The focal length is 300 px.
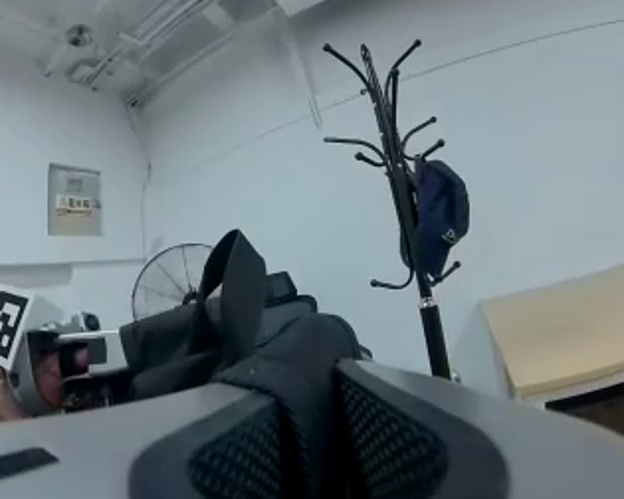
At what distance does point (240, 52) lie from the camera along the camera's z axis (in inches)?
87.25

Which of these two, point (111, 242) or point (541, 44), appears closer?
point (541, 44)

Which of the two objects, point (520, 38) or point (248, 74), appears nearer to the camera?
point (520, 38)

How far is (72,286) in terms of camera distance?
6.480ft

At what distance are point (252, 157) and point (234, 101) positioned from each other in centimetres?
55.1

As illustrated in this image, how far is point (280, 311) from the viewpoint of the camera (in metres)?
1.66

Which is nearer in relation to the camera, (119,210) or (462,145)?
(462,145)

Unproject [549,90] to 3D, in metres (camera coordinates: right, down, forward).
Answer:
(1.402, -0.923, 1.307)

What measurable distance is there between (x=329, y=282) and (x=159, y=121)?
231.7 centimetres

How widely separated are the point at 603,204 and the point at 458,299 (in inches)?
39.05

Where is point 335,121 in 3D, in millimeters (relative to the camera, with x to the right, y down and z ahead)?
(154, -856, 1882)

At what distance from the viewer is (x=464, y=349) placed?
5.038 feet

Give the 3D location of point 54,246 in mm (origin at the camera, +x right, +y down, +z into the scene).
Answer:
(-1919, 16, 1869)

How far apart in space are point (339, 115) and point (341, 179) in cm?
44.6

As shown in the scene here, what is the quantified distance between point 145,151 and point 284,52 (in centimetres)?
171.0

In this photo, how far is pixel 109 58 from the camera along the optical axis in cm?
198.9

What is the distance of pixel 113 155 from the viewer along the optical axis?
2.42 meters

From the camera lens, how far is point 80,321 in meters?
0.24

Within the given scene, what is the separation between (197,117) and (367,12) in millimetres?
1665

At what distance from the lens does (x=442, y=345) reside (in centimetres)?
72.7

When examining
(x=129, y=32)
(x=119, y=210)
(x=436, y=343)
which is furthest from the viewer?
(x=119, y=210)

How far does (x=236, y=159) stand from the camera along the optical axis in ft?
7.32

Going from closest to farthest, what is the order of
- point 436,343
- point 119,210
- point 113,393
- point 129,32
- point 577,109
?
1. point 113,393
2. point 436,343
3. point 577,109
4. point 129,32
5. point 119,210
